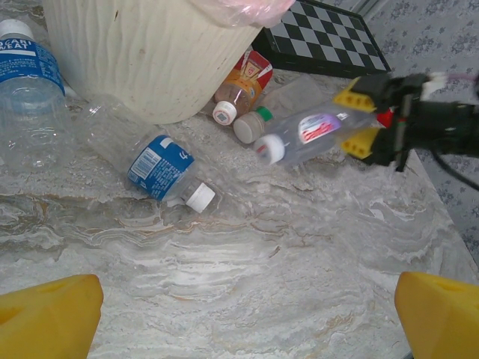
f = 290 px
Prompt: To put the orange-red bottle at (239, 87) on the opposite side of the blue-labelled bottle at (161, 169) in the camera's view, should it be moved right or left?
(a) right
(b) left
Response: b

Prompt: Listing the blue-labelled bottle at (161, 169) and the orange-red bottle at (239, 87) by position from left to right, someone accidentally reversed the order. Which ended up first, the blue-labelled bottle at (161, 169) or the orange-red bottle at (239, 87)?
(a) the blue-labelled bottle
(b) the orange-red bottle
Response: b

